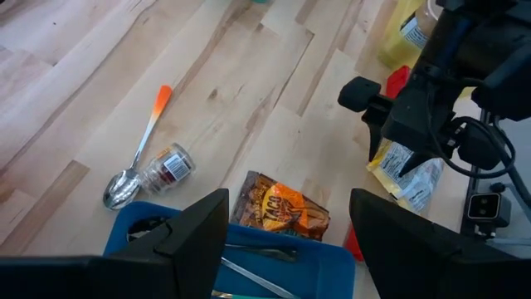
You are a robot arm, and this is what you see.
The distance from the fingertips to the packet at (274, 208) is 24.0 cm.
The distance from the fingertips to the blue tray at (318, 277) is 28.3 cm.
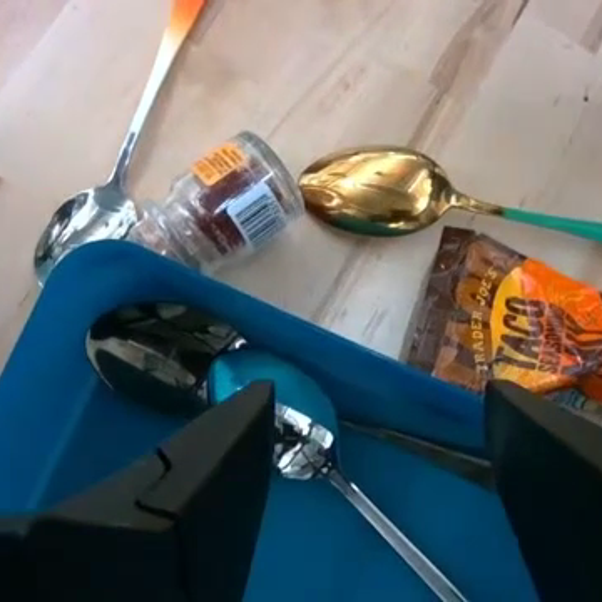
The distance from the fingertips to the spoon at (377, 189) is 14.2 cm.
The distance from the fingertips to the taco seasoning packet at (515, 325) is 14.4 cm.
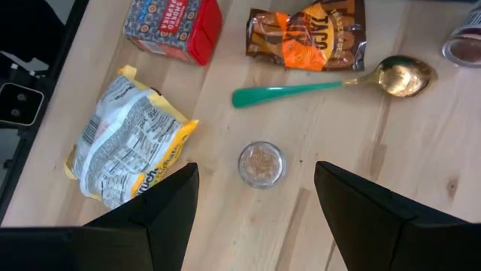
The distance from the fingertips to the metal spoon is 19.9 cm.
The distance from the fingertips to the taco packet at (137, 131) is 16.5 cm.
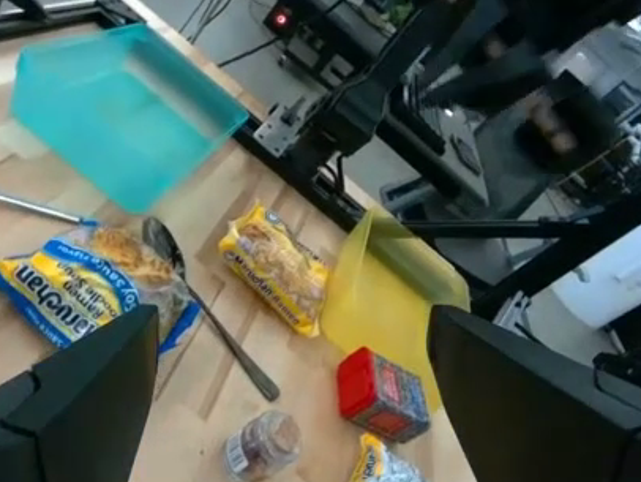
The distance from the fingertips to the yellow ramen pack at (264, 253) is 42.6 cm.
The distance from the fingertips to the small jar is 28.3 cm.
